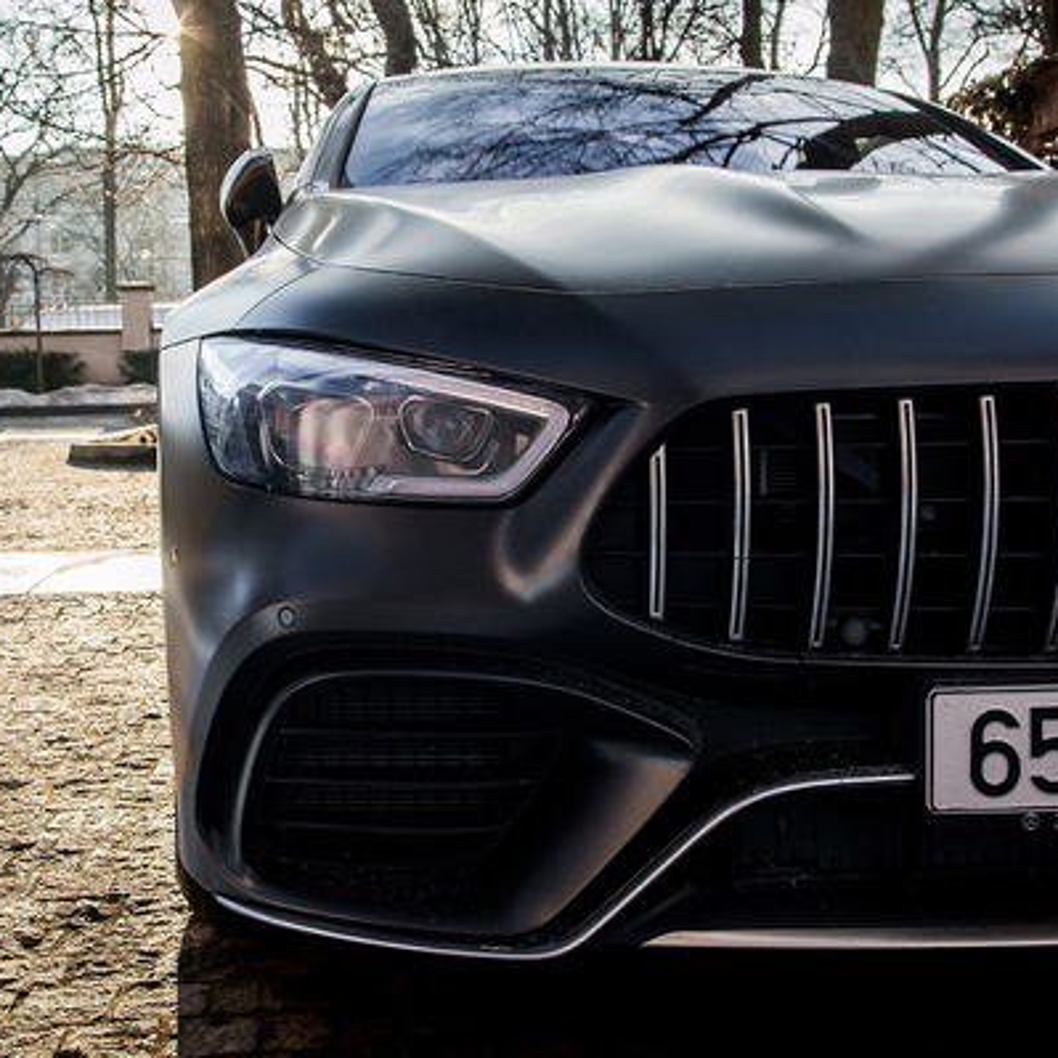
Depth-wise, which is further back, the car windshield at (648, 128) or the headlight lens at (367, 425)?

the car windshield

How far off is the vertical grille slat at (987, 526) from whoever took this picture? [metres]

about 1.77 m

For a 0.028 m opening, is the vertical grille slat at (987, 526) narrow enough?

yep

